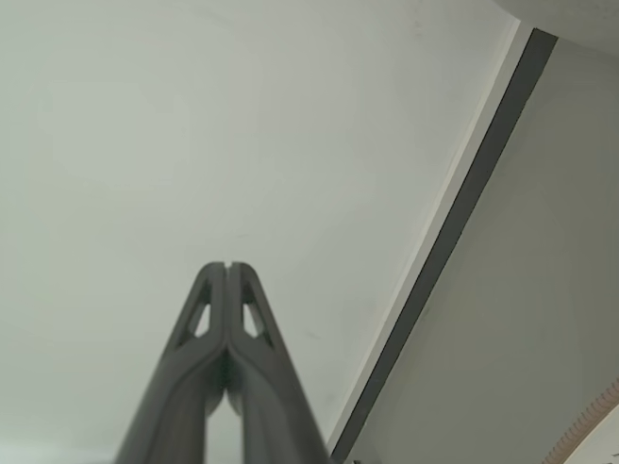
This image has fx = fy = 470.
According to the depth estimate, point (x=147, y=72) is 602 mm from the camera.
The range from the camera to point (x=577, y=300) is 621 mm.
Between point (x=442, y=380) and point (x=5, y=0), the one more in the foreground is point (x=5, y=0).
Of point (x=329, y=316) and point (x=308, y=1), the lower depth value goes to point (x=308, y=1).
